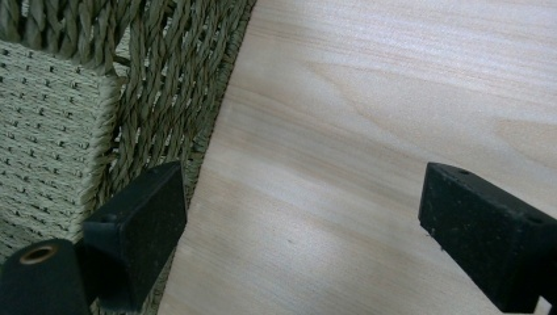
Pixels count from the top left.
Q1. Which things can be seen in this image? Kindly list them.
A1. A woven basket, a wood-grain surface and black gripper fingers.

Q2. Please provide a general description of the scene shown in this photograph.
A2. The photograph shows part of a green woven item at the left, resting on a pale surface with a wood grain pattern. The black fingers of a gripper are visible at the lower left and lower right. Much of the pale surface between them is empty.

Q3. What's the distance from my viewpoint to the basket seen at (80, 99)?
A3. 19.0 centimetres.

Q4. How far would I have to move to get from the basket seen at (80, 99) to pixel (518, 41) in a straight line?
A4. 24.4 centimetres.

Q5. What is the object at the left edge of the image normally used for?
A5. Holding or storing items.

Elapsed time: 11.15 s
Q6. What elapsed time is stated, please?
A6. 11.15 s

